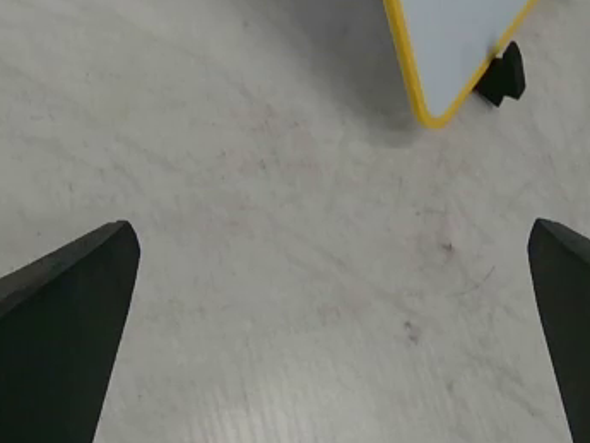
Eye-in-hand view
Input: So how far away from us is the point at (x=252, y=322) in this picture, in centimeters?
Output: 27.4
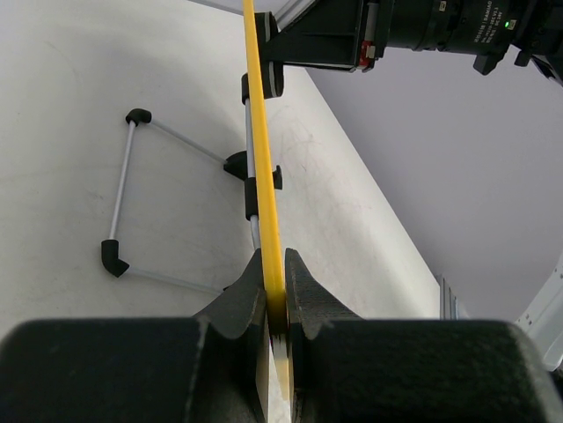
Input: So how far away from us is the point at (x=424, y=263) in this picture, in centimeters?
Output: 79.6
